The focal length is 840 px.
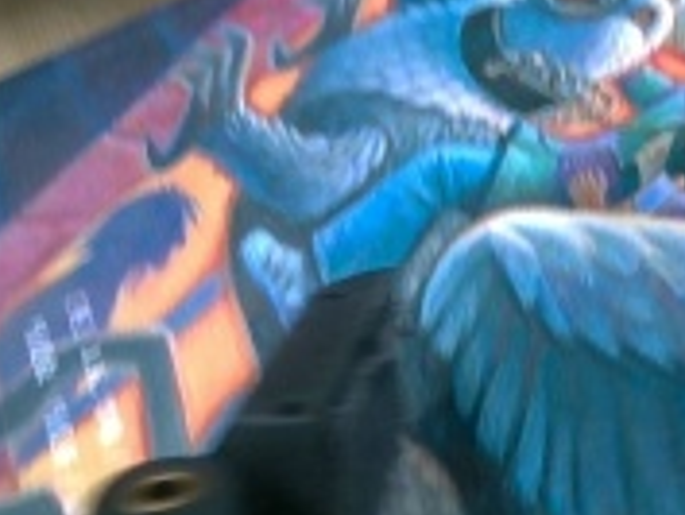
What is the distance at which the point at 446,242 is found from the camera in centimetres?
13.0

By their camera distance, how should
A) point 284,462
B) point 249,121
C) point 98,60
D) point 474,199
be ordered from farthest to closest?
point 98,60 → point 249,121 → point 474,199 → point 284,462

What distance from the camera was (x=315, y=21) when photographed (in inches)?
6.75

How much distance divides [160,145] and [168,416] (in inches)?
2.65

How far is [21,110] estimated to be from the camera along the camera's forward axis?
0.179 meters

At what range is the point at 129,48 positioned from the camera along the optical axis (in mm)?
182

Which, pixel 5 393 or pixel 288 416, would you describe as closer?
pixel 288 416

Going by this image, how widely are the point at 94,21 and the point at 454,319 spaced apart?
0.247m

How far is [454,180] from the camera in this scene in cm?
13.9

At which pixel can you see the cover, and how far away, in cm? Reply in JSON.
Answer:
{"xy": [574, 311], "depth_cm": 9.5}

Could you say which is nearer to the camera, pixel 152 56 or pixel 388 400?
pixel 388 400

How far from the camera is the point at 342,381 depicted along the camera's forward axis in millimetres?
80

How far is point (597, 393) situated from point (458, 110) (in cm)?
7.3

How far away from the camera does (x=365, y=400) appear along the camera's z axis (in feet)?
0.271

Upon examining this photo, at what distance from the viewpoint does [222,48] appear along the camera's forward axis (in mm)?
174

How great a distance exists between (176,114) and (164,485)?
0.106 m

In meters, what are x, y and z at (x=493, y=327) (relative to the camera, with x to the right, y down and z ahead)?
(0.018, 0.008, 0.100)

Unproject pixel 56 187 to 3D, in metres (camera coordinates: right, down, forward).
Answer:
(-0.049, -0.012, 0.164)
